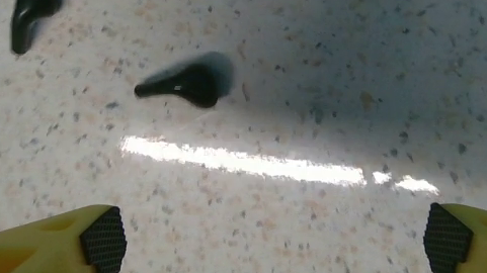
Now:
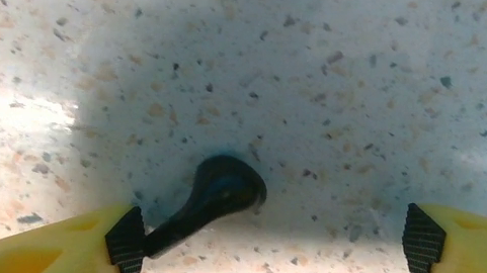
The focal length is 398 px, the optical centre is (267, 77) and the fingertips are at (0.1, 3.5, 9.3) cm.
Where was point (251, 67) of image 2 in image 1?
out of view
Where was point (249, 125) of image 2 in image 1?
[236, 33]
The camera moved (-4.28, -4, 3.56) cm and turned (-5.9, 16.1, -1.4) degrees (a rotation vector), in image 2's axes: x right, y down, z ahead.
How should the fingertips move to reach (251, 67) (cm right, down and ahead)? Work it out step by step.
In image 1: out of view, so can't triangulate
Estimated depth ≈ 8.5 cm
Right of the camera = (x − centre x) × depth / focal length = (251 − 267) × 8.5 / 398 = -0.3 cm
Down from the camera = (y − centre y) × depth / focal length = (67 − 77) × 8.5 / 398 = -0.2 cm
From the fingertips = (right, down, depth) − fingertips = (-0.3, -0.2, 8.5) − (0.1, 3.5, 9.3) = (-0.4, -3.7, -0.8) cm
Would closing now pinch that exact spot? no
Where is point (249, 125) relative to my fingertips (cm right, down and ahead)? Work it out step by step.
In image 1: (236, 33)
Lens distortion: small
Without the rotation = (236, 33) rotated by (5.9, -16.1, 1.4) degrees = (118, -16)
Shift in y = -16 − 125 = -141 px
Pixels from centre = -16 − 77 = -93 px
Depth = (focal length × move down − pixels from centre × move ahead) / shift = (398 × (-4) − (-93) × 3.56) / (-141) = (-1592 − (-331.08)) / (-141) = -1260.92 / (-141) = 8.9 cm
Right of the camera = (x − centre x) × depth / focal length = (249 − 267) × 8.9 / 398 = -0.4 cm
Down from the camera = (y − centre y) × depth / focal length = (125 − 77) × 8.9 / 398 = 1.1 cm
From the fingertips = (right, down, depth) − fingertips = (-0.4, 1.1, 8.9) − (0.1, 3.5, 9.3) = (-0.5, -2.4, -0.4) cm
Would closing now pinch that exact spot? no
